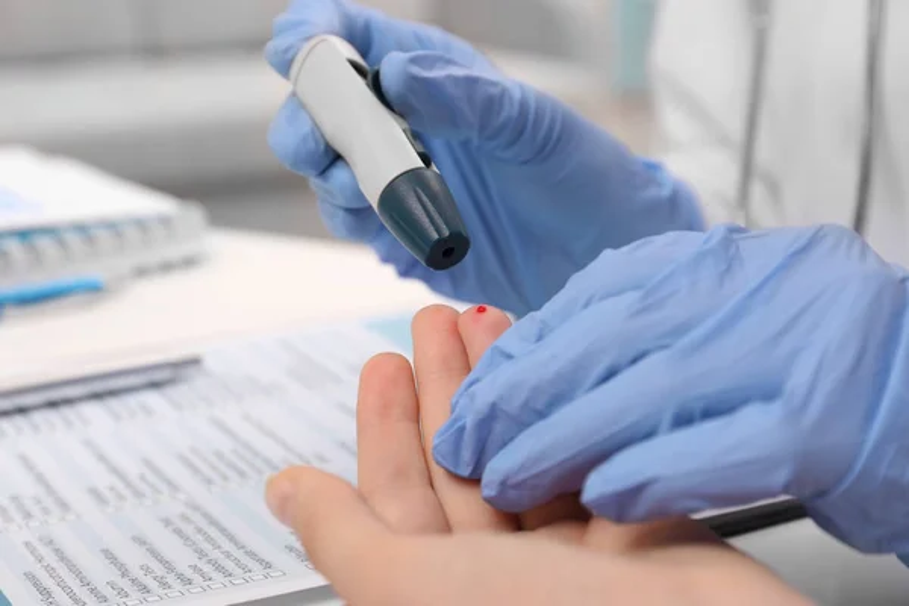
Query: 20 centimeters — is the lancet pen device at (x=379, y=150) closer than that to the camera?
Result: no
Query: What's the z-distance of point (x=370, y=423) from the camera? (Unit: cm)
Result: approximately 53.1 centimeters
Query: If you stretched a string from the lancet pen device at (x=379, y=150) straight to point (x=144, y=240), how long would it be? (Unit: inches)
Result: approximately 12.1 inches
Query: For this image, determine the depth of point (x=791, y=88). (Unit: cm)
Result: approximately 82.9 centimeters
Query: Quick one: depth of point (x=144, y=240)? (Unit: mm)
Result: approximately 850 millimeters
